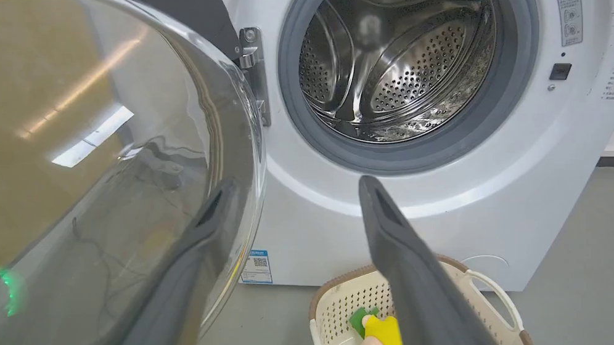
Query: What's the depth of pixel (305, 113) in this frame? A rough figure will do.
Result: I'd estimate 0.45 m.
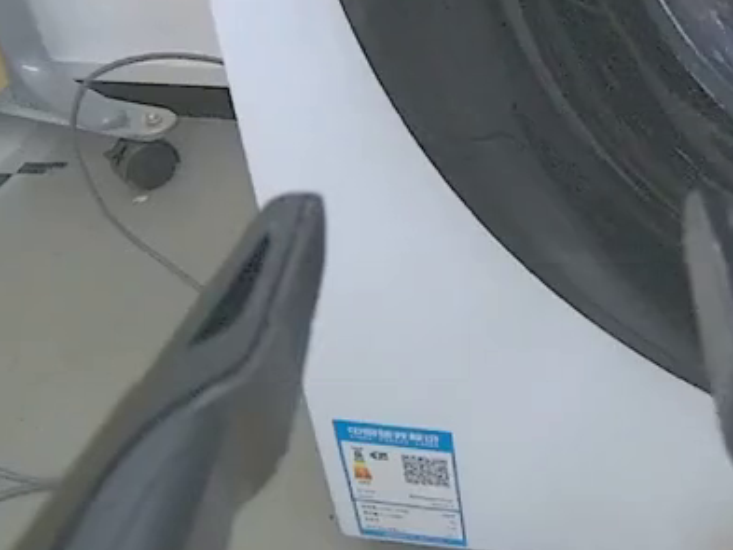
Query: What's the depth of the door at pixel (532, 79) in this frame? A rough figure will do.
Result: I'd estimate 0.32 m.
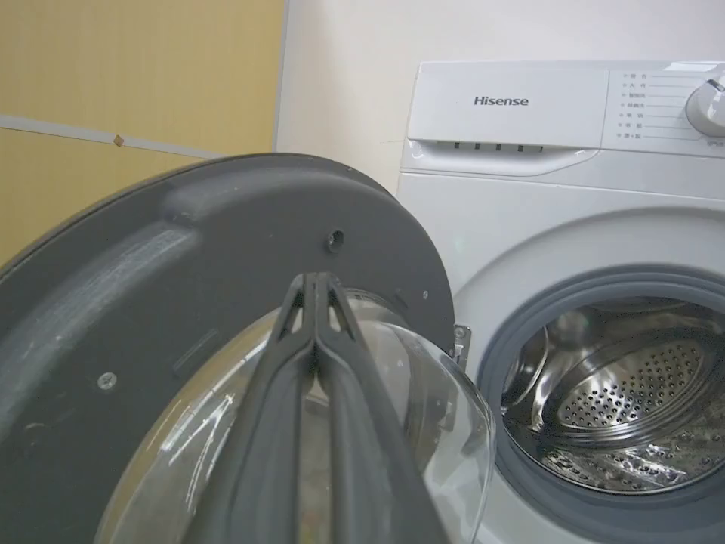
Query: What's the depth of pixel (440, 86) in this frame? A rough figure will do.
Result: I'd estimate 0.40 m.
